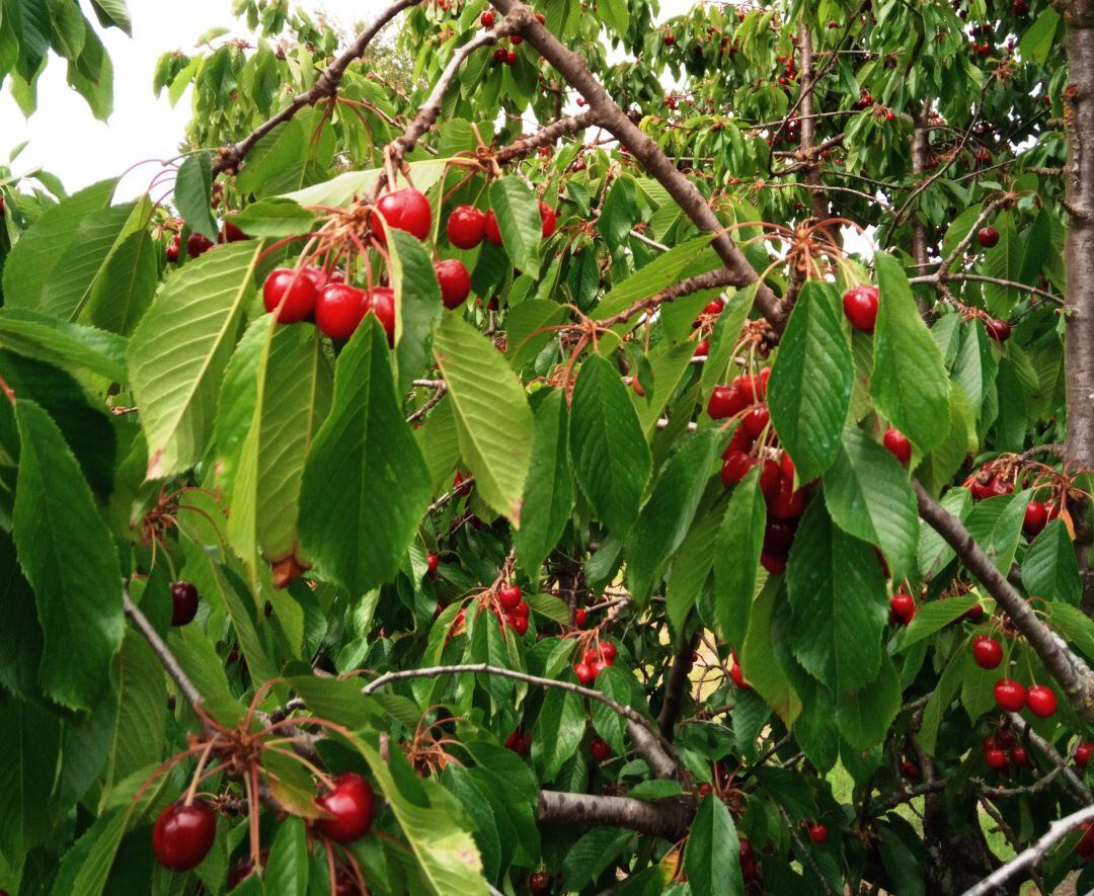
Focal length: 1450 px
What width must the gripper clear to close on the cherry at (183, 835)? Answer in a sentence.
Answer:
The cherry at (183, 835) is roughly 2.0 cm across.
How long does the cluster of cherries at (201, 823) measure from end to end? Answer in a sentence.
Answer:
The maximum extent of the cluster of cherries at (201, 823) is roughly 7.6 cm.
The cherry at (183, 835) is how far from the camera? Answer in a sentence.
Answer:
The depth of the cherry at (183, 835) is 48.2 cm.
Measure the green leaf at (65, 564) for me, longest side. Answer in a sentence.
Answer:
At its longest, the green leaf at (65, 564) measures roughly 9.3 cm.
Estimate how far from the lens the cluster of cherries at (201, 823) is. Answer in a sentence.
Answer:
The cluster of cherries at (201, 823) appears at a camera distance of 48.5 cm.
